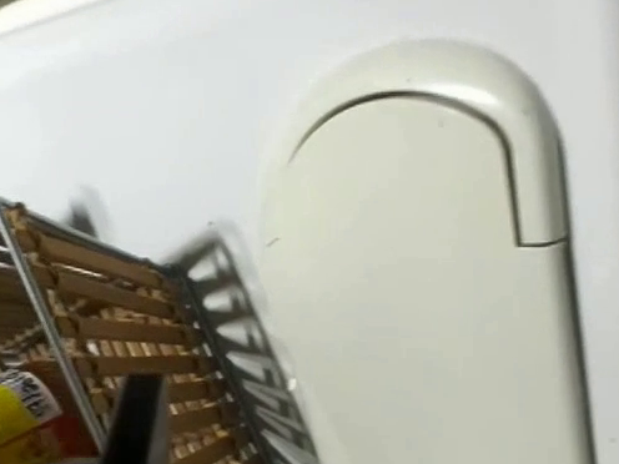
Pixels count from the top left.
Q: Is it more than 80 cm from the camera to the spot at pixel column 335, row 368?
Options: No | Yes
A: No
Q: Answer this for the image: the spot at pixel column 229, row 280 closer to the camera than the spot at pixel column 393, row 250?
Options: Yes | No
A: No
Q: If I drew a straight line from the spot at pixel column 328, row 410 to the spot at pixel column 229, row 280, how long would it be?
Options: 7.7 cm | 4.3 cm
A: 7.7 cm
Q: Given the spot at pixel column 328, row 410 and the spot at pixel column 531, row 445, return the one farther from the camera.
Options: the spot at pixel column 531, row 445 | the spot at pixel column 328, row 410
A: the spot at pixel column 328, row 410
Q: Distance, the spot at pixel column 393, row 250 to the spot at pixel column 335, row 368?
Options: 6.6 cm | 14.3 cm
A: 6.6 cm
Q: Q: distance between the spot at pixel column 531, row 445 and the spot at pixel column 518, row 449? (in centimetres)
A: 0.6 cm
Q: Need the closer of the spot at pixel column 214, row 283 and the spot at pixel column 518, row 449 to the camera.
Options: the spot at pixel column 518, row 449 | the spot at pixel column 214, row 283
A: the spot at pixel column 518, row 449
